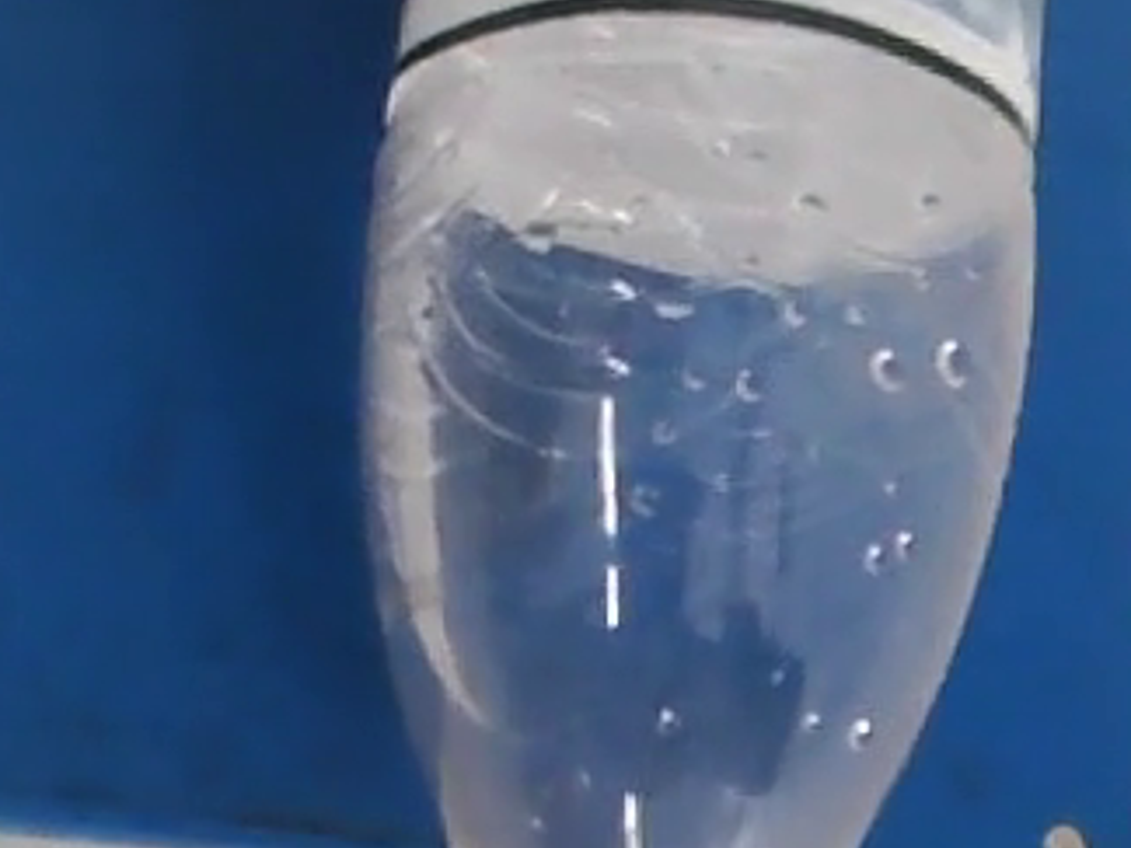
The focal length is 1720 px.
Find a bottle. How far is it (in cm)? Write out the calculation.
Location: (703, 277)
Edge pixels: (372, 483), (993, 506)
Size in the image = √((993 − 372)² + (506 − 483)²) = 621 px
Real size ≈ 5.7 cm
Distance from the camera = focal length × real size / size in the image = 1720 × 5.7 / 621 = 15.8 cm
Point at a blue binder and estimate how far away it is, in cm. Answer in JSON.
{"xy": [12, 410], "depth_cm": 17.0}
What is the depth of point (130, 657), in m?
0.172
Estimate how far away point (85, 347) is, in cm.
17.4
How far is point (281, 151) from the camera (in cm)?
18.7
